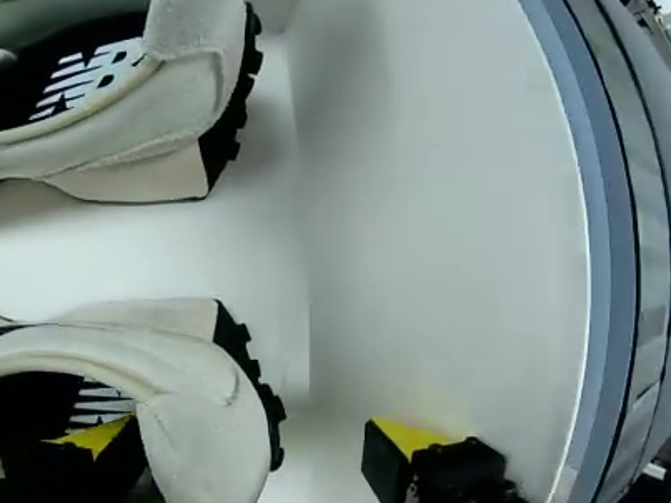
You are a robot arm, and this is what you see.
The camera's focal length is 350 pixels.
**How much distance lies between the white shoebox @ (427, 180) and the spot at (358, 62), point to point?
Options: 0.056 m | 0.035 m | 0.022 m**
0.056 m

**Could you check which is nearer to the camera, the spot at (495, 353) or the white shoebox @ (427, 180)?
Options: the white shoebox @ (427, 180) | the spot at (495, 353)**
the spot at (495, 353)

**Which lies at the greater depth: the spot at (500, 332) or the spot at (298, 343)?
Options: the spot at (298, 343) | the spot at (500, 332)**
the spot at (298, 343)

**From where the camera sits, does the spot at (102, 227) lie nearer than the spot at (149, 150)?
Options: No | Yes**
No

